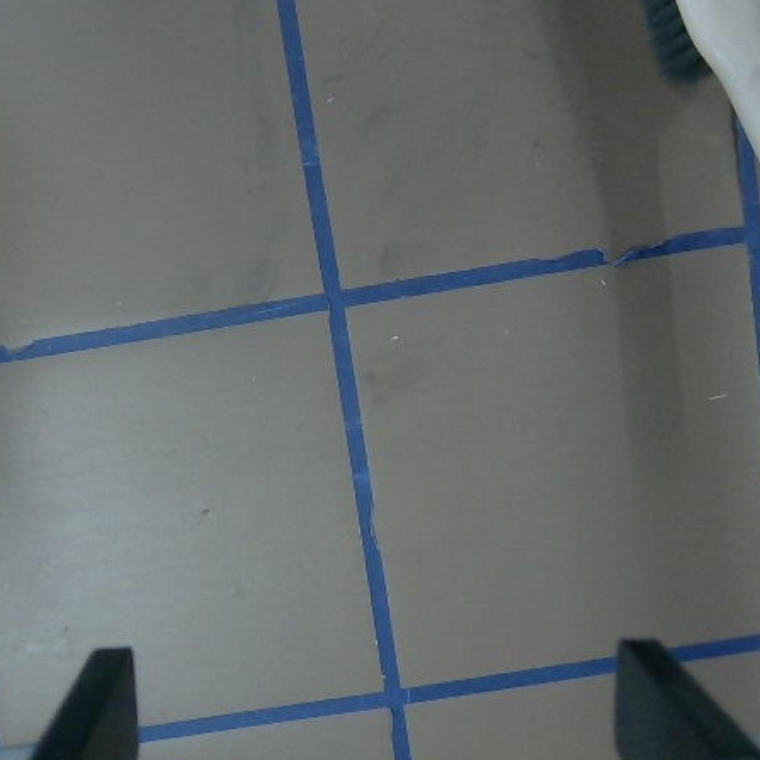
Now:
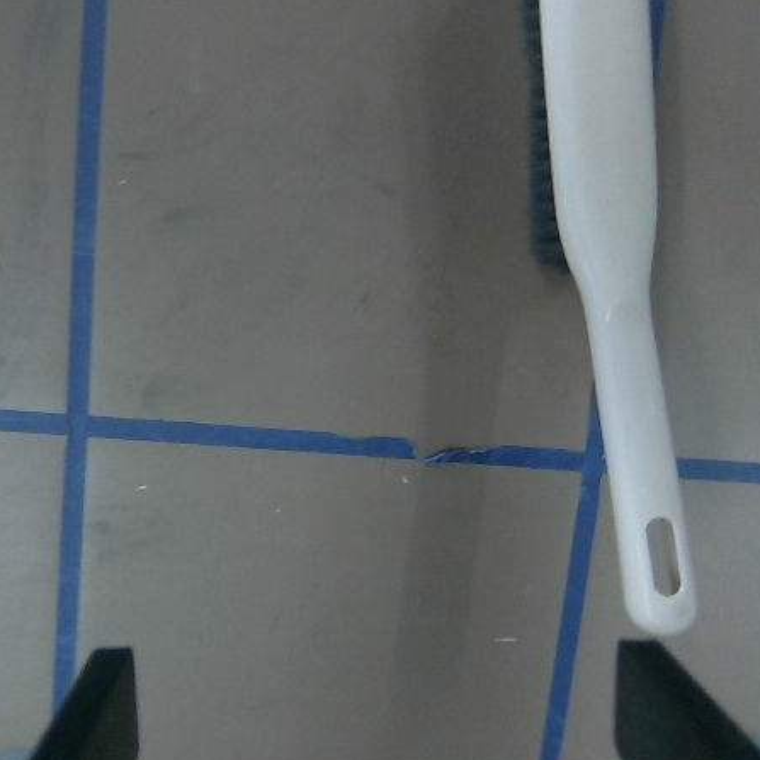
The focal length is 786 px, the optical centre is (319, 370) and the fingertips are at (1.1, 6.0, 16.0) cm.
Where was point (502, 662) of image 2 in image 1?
[719, 416]
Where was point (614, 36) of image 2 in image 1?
out of view
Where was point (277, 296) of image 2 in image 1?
[468, 159]
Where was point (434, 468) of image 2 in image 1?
[625, 267]
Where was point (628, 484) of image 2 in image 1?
out of view
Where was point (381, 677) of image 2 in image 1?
[622, 452]
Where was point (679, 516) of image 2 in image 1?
out of view
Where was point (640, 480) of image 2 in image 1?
out of view
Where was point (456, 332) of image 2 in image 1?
[616, 153]
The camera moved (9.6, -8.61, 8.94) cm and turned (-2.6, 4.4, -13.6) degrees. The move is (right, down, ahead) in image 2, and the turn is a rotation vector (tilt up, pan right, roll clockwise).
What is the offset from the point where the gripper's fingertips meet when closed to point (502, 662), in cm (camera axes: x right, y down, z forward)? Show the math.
In image 1: (719, 416)
Lens distortion: small
With the camera's turn undone = (719, 416) rotated by (2.6, -4.4, 13.6) degrees = (628, 462)
Disparity in y = 462 - 662 = -200 px
Pixels from centre = 462 - 370 = 92 px
Depth = (focal length · move down - pixels from centre · move ahead) / disparity = (786 · (-8.61) - 92 · 8.94) / (-200) = (-6767.46 - 822.48) / (-200) = -7589.94 / (-200) = 37.9 cm
Right of the camera = (x - centre x) · depth / focal length = (502 - 319) · 37.9 / 786 = 8.8 cm
Down from the camera = (y - centre y) · depth / focal length = (662 - 370) · 37.9 / 786 = 14.1 cm
Offset = (right, down, depth) - fingertips = (8.8, 14.1, 37.9) - (1.1, 6.0, 16.0) = (7.7, 8.1, 21.9) cm
Between the fingers? no
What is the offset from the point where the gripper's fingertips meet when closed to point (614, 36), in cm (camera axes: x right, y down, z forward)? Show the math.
In image 1: out of view, so can't triangulate
Depth by eye ≈ 28.6 cm
Right of the camera = (x - centre x) · depth / focal length = (614 - 319) · 28.6 / 786 = 10.7 cm
Down from the camera = (y - centre y) · depth / focal length = (36 - 370) · 28.6 / 786 = -12.2 cm
Offset = (right, down, depth) - fingertips = (10.7, -12.2, 28.6) - (1.1, 6.0, 16.0) = (9.6, -18.2, 12.6) cm
Between the fingers? no
